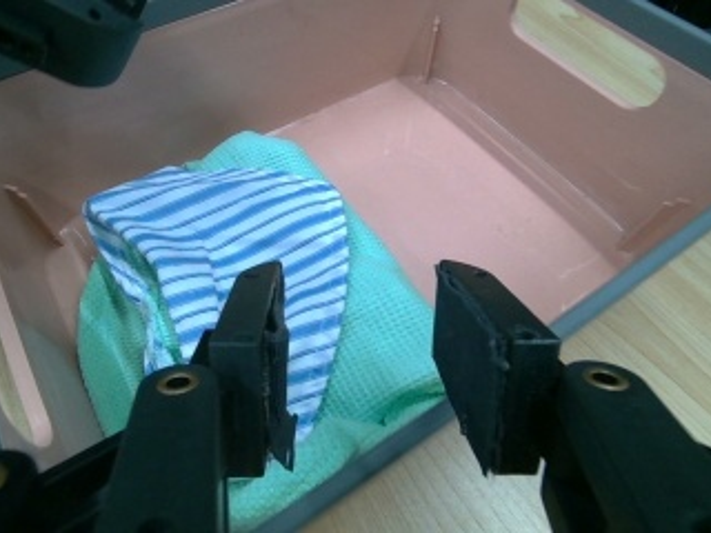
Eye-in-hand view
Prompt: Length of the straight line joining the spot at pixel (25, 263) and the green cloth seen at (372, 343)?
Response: 0.151 m

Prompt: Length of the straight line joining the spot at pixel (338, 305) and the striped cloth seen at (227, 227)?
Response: 0.059 m

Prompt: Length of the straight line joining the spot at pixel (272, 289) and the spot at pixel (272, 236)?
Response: 0.115 m

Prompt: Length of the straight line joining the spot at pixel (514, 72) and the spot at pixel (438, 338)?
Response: 0.208 m

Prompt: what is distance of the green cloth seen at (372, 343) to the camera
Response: 0.183 m

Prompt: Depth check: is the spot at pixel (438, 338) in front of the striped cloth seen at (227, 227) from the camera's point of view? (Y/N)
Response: Y

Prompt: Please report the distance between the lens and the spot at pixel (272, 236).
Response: 0.199 m

